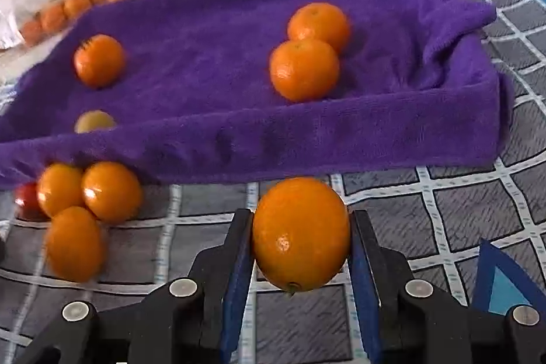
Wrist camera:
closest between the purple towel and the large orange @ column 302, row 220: The large orange.
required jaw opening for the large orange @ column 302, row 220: 28 mm.
